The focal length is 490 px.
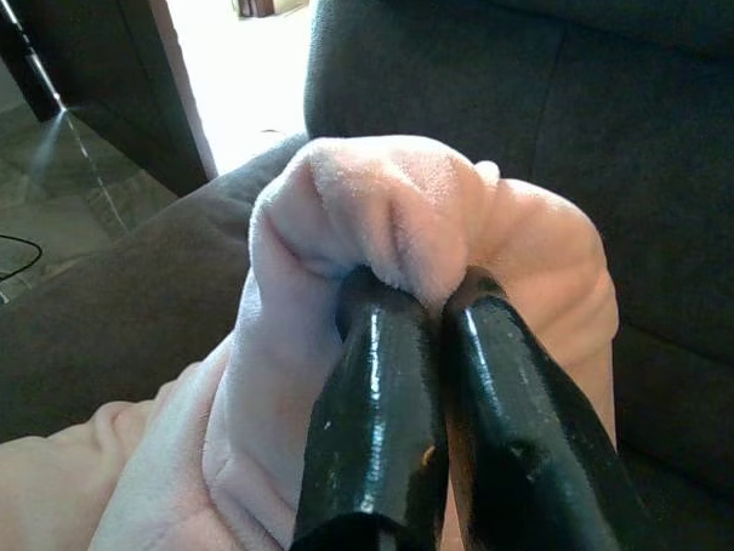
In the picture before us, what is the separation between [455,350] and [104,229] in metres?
1.410

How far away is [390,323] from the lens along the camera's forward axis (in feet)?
0.230

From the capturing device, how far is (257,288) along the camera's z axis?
0.106 meters

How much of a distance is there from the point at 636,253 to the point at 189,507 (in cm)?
34.0

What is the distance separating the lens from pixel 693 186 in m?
0.321

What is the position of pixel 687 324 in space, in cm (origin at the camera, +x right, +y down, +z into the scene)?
(23.0, 3.5, 35.3)

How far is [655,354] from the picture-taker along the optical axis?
14.66 inches

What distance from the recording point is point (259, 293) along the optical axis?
0.105 metres

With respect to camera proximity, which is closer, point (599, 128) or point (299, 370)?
point (299, 370)

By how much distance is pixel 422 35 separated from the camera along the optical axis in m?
0.393

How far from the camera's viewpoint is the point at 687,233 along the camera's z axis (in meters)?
0.330

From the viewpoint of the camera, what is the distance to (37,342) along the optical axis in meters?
0.357

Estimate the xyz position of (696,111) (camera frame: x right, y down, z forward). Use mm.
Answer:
(210, -105, 312)

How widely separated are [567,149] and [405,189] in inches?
12.26

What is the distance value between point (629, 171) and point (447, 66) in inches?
6.24

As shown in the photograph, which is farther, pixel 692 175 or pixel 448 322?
pixel 692 175

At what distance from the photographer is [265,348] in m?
0.106

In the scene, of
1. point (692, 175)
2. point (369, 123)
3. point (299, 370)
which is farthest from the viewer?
point (369, 123)

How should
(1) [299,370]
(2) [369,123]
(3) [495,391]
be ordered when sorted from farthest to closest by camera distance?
(2) [369,123] → (1) [299,370] → (3) [495,391]

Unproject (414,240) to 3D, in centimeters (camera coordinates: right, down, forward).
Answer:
(0.7, -0.6, 7.9)

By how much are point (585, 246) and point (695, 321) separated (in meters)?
0.291

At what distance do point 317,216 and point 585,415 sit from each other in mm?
55

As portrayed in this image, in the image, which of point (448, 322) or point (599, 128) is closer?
point (448, 322)
